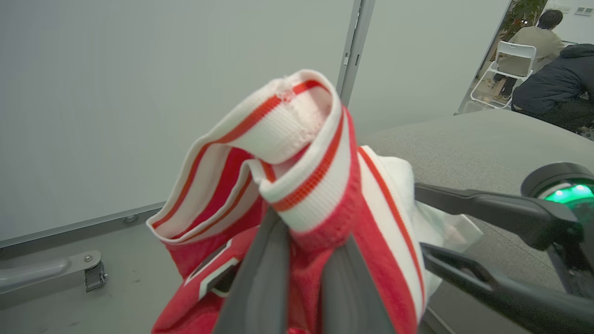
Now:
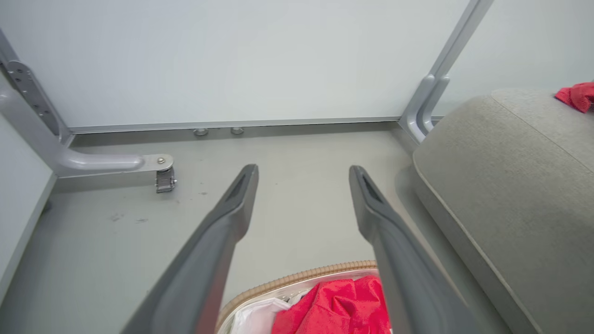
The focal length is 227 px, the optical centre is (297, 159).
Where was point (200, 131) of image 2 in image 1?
[129, 217]
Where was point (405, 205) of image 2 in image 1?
hidden
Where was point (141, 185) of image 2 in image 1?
[70, 287]
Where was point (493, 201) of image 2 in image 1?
hidden
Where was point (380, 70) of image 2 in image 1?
hidden
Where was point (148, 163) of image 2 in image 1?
[74, 264]
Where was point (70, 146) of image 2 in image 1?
out of view
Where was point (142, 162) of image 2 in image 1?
[69, 264]
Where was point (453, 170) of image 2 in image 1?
hidden
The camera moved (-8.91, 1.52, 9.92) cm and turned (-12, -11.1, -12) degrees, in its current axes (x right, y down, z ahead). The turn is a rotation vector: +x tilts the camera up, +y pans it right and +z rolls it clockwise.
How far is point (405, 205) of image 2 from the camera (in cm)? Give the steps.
Match in image 1: hidden, so can't triangulate
Depth: about 60.6 cm
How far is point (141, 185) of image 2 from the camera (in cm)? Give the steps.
Match in image 1: (70, 287)
Lens distortion: too large to triangulate
Depth: about 50.9 cm
